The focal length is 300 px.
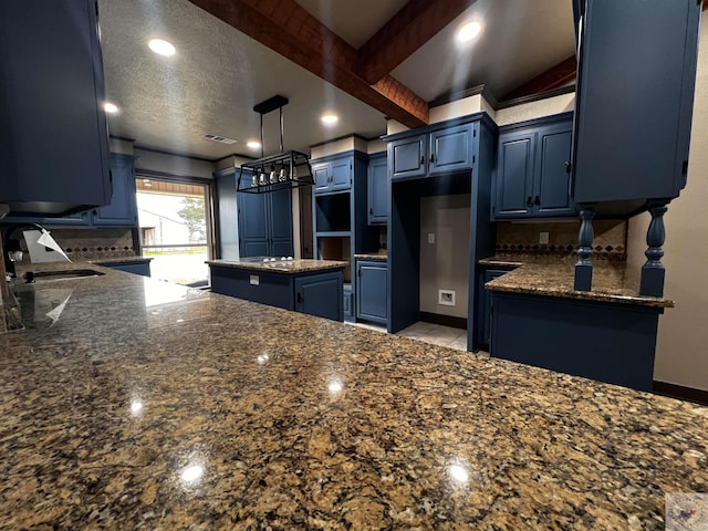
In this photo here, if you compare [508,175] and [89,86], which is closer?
[89,86]

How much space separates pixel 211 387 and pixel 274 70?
106 inches

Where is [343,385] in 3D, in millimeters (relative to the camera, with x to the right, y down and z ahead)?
(-19, 218, 552)

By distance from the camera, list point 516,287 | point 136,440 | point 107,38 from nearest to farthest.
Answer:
point 136,440 → point 516,287 → point 107,38

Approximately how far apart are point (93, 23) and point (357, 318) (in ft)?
11.8

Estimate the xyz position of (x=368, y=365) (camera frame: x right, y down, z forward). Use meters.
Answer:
(0.03, 0.21, 0.64)

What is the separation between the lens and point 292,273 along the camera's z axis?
2689 millimetres

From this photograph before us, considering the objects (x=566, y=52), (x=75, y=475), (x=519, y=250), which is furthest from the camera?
(x=519, y=250)

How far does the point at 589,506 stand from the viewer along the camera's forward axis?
308mm

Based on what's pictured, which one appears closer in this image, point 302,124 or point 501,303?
point 501,303

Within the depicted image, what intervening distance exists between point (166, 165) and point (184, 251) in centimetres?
202

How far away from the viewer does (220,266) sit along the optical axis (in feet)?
11.4

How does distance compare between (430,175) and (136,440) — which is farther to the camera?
(430,175)

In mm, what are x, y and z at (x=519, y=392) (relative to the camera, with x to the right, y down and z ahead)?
(291, 223, 535)

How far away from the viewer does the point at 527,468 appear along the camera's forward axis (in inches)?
14.1

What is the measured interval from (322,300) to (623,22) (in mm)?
2628

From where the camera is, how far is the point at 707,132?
2105 millimetres

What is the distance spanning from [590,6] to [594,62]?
0.24 metres

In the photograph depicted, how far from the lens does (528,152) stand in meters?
2.87

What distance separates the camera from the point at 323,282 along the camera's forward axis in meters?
3.00

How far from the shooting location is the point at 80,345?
2.46ft

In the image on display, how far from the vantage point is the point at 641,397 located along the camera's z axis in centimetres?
53

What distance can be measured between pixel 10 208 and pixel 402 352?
4.90 ft
